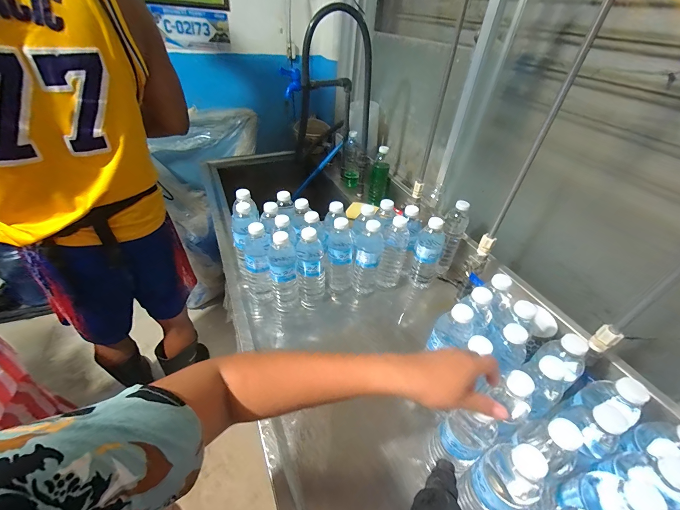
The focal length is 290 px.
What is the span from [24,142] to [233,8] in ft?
3.225

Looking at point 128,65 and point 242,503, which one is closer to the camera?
point 128,65

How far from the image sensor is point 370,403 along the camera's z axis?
54.9cm

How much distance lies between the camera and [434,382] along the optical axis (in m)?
0.319

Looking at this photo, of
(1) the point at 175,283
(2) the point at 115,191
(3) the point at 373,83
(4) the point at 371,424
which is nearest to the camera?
(4) the point at 371,424

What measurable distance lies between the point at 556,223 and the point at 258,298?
707 millimetres

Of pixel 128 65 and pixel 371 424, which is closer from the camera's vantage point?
pixel 371 424

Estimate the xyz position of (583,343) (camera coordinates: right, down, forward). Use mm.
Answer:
(354, 128, 424)

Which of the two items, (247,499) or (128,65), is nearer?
(128,65)

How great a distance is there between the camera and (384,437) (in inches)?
20.52

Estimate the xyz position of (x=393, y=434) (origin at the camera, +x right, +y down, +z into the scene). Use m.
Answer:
(0.096, 0.320, 0.523)

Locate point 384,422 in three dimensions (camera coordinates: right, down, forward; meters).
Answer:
(0.081, 0.305, 0.534)

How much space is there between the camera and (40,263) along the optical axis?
722 mm

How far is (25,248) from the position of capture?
26.20 inches

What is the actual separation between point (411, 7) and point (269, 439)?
171.5 centimetres

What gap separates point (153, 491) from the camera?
0.723ft

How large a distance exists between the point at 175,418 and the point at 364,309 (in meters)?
0.526

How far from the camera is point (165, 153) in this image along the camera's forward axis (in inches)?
50.80

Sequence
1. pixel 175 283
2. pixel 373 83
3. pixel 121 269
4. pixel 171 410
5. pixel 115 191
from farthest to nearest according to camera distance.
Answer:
pixel 373 83, pixel 175 283, pixel 121 269, pixel 115 191, pixel 171 410

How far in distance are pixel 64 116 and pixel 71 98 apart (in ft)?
0.144

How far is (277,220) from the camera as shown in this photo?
63.8 cm

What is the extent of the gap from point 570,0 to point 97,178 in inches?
47.99

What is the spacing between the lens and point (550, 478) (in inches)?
14.32
